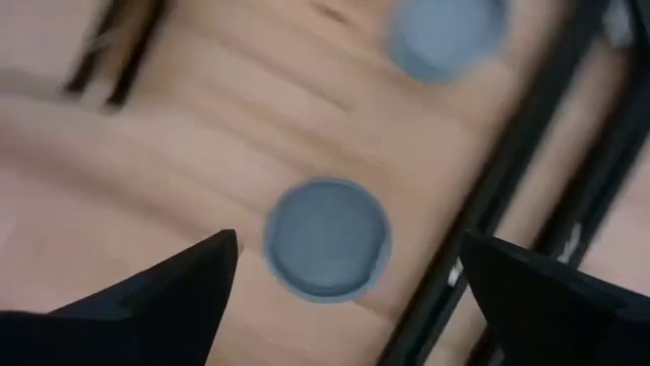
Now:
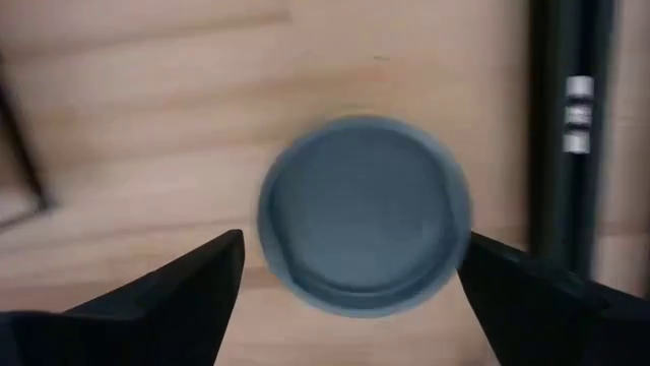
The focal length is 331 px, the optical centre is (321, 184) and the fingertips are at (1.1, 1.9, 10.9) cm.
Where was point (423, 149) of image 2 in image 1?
[379, 219]
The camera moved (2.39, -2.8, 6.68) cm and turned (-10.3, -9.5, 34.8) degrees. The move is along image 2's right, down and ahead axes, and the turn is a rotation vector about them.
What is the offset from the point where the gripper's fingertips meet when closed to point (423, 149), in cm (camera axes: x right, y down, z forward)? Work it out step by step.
In image 1: (379, 219)
Lens distortion: small
Without the rotation = (379, 219) rotated by (10.3, 9.5, -34.8) degrees = (427, 105)
Shift in y = 105 − 149 = -44 px
Pixels from centre = 105 − 184 = -79 px
Depth = (focal length × move down − pixels from centre × move ahead) / shift = (331 × (-2.8) − (-79) × 6.68) / (-44) = (-926.8 − (-527.72)) / (-44) = -399.08 / (-44) = 9.1 cm
Right of the camera = (x − centre x) × depth / focal length = (423 − 321) × 9.1 / 331 = 2.8 cm
Down from the camera = (y − centre y) × depth / focal length = (149 − 184) × 9.1 / 331 = -1.0 cm
Offset = (right, down, depth) − fingertips = (2.8, -1.0, 9.1) − (1.1, 1.9, 10.9) = (1.7, -2.9, -1.8) cm
Between the fingers? no
